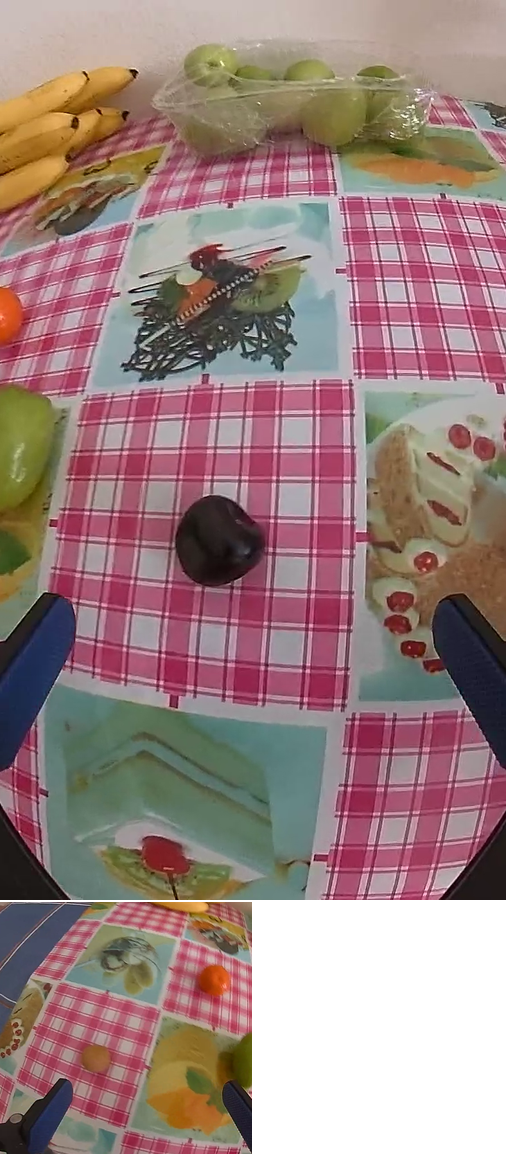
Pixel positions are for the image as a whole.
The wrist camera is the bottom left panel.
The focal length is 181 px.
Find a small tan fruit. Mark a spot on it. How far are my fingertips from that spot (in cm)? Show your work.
Where the fingertips would meet: pixel (145, 1074), depth ≈ 13.1 cm
Small tan fruit: pixel (96, 1057), depth ≈ 14.7 cm
Ahead = object depth − fingertip depth = 14.7 − 13.1 = 1.6 cm
Right of the fingertips ≈ -4.2 cm
Down from the fingertips ≈ -0.9 cm
Straight-line distance = √(ahead² + right² + down²) = √(1.6² + (-4.2)² + (-0.9)²) = 4.6 cm
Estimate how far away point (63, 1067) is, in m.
0.158
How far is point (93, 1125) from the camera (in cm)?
14.0
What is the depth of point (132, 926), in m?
0.242
